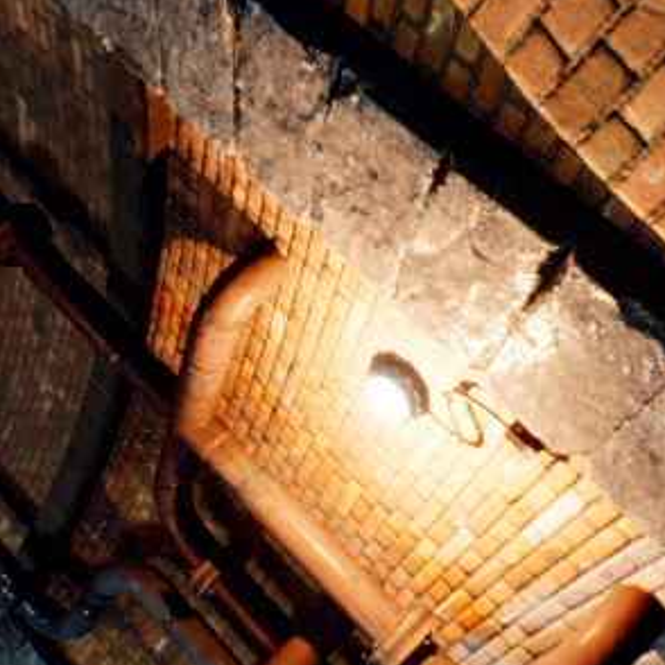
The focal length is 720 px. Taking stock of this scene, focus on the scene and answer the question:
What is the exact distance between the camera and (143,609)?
17.2ft

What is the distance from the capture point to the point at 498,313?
2.01m

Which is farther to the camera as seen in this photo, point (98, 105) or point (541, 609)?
point (98, 105)

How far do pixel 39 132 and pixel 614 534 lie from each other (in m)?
3.61

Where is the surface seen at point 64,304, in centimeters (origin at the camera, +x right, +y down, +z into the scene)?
(-141, -14, 392)

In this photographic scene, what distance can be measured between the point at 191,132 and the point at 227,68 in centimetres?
85

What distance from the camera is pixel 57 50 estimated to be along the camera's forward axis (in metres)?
3.61

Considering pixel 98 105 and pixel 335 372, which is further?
pixel 98 105

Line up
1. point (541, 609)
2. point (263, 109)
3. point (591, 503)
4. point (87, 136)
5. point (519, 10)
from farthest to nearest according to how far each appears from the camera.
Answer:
point (87, 136) > point (541, 609) > point (591, 503) > point (263, 109) > point (519, 10)

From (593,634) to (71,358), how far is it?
3.80 metres

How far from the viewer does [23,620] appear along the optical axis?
5746 mm

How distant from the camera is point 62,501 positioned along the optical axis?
17.5 ft

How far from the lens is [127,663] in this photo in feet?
17.8

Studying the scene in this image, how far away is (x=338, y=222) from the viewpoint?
7.74ft

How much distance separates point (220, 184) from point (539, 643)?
2.45 metres

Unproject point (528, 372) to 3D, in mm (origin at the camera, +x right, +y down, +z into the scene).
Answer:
(567, 118, 2060)

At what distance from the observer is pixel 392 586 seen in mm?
3692

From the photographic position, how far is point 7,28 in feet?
12.7

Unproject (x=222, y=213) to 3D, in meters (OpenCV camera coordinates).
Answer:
(-0.48, -0.52, 3.28)

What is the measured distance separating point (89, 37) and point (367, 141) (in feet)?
6.34

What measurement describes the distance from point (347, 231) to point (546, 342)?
758 millimetres

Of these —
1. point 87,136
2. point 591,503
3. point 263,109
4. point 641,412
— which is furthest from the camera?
point 87,136

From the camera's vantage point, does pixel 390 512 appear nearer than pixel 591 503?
No
